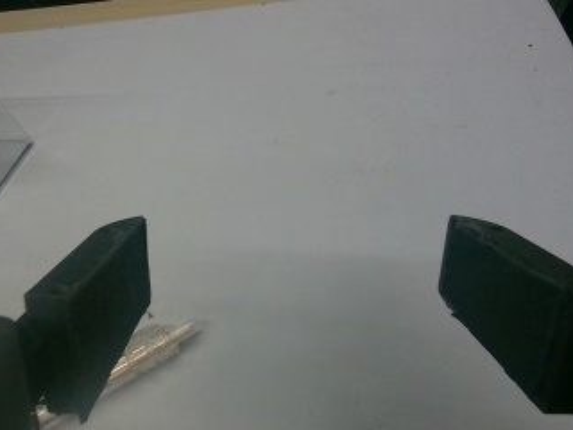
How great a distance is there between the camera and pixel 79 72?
0.978 ft

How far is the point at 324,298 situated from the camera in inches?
6.36

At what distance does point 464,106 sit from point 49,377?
0.743ft

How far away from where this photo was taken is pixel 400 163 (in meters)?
0.201

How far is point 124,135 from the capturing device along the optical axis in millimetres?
243

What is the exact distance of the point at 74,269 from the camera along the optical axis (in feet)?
0.221

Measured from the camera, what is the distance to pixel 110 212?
0.672 ft

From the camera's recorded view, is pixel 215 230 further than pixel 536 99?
No

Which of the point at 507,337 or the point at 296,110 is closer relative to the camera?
the point at 507,337

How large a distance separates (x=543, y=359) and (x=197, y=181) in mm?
173

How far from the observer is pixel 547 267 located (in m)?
0.073

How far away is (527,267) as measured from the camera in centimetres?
7.4

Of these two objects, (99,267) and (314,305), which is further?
(314,305)

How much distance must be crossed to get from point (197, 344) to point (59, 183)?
5.52 inches

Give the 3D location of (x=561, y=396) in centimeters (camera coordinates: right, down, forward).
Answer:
(4.8, 3.2, 7.1)

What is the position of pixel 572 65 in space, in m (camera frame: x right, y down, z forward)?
(0.160, -0.084, 0.230)

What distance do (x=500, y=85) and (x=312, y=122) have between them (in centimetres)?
10.7

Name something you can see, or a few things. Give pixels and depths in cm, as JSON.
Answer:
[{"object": "pen", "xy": [151, 350], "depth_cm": 14.6}]
